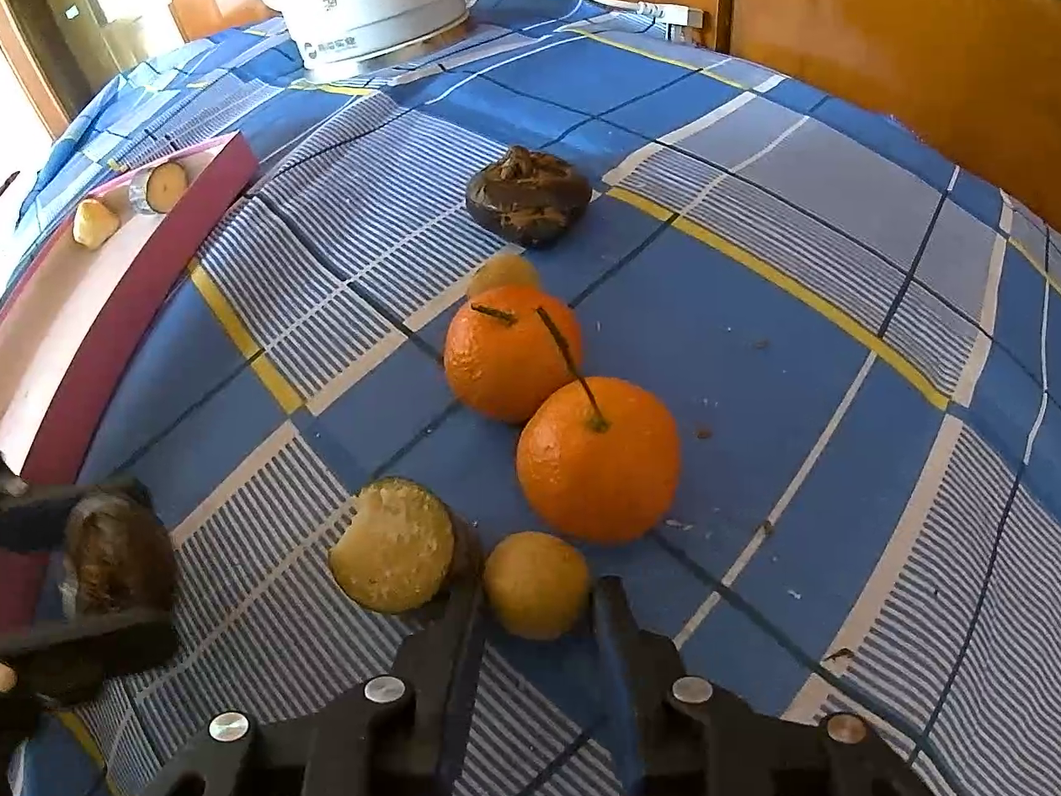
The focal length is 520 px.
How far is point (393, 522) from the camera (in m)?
0.12
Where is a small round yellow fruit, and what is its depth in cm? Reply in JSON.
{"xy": [535, 585], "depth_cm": 11.2}
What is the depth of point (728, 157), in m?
0.21
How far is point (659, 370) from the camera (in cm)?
16.3
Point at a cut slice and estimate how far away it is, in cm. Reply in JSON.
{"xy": [165, 185], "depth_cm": 23.0}
